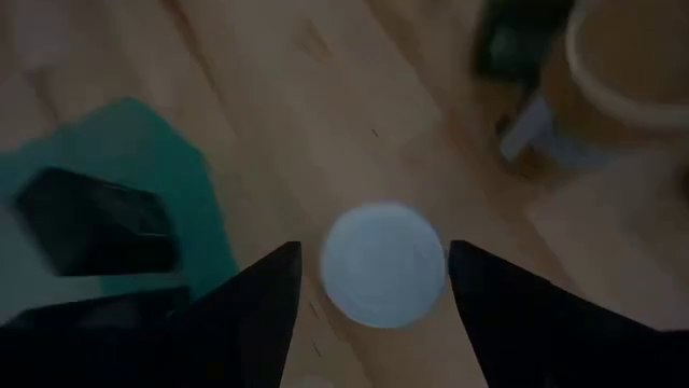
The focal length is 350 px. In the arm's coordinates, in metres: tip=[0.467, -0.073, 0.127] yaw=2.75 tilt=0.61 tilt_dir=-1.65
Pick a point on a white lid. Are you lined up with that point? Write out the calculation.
White lid: at (383, 264)
Spot straight below the gripper: (384, 260)
Gap right in the picture ≈ -0.001 m
Gap up in the picture ≈ -0.001 m
Picture right, in the arm's axes = (cos(yaw), sin(yaw)) = (cos(2.75), sin(2.75)) = (-0.924, 0.382)
Picture up, in the arm's axes = (-sin(yaw), cos(yaw)) = (-0.382, -0.924)
Move = gap right × picture right + gap up × picture up = -0.001 × (-0.924, 0.382) + (-0.001) × (-0.382, -0.924) = (0.001, 0.001) m
Target = tip + move = (0.467, -0.073) + (0.001, 0.001) = (0.468, -0.072) m
Length of the move = √(0.001² + 0.001²) = 0.001 m
Lined up (within 0.02 m)? 0.001 < 0.02, so yes
